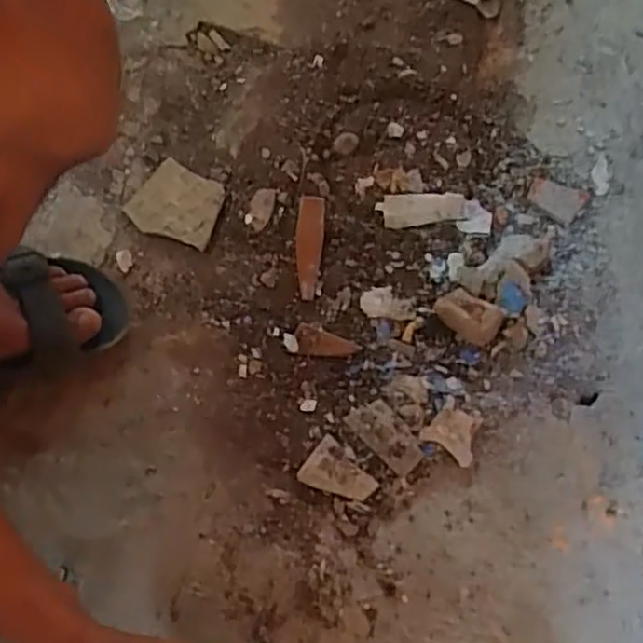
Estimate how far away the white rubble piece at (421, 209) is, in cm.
65.7
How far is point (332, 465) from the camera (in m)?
0.568
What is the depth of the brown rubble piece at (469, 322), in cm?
60.5
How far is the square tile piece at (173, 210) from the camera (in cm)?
65.8
